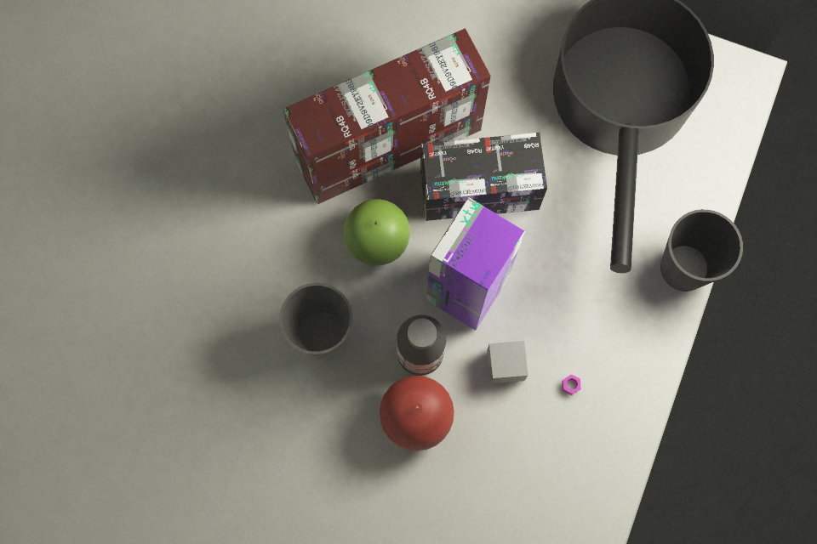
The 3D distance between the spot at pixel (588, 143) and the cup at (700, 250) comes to 0.18 metres.
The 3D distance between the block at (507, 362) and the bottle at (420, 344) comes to 0.12 metres.
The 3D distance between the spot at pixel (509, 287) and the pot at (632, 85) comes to 0.29 metres.
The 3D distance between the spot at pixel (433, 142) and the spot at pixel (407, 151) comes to 0.03 metres.
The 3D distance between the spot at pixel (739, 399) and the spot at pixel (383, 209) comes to 0.97 metres.
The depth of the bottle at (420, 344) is 1.25 metres.
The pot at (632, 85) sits 1.44 metres from the camera.
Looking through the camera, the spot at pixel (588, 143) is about 1.41 metres away.
